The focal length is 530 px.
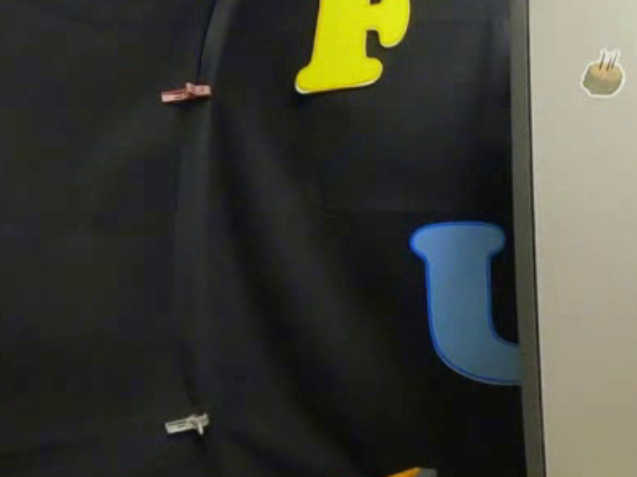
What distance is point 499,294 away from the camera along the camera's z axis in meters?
0.81

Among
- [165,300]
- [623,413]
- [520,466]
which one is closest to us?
[623,413]

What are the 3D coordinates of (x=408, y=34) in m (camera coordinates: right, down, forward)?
(0.140, -0.429, 0.892)

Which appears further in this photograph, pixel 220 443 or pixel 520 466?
pixel 220 443

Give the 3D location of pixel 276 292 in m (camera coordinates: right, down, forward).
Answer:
(-0.086, 0.116, 1.013)

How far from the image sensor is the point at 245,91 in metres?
1.04

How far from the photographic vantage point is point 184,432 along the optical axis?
97.9cm

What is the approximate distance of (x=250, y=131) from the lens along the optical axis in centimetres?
102.3

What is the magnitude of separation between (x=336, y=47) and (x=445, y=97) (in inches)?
10.21

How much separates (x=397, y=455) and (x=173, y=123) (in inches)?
33.43

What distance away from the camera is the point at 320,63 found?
96.3 cm

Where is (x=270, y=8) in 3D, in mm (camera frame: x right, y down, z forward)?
(-153, -547, 1038)

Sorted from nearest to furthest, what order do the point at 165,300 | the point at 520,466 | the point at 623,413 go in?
the point at 623,413 → the point at 520,466 → the point at 165,300

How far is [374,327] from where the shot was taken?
920mm

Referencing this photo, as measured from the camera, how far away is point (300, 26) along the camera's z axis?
99.8cm

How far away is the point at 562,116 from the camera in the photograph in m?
0.40

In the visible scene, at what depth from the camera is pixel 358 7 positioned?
935 mm

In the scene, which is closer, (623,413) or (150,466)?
(623,413)

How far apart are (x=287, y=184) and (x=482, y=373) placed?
0.53 m

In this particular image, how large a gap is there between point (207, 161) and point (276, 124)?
0.546 ft

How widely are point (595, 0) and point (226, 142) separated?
2.605ft

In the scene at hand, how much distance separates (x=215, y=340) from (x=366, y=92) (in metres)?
0.62
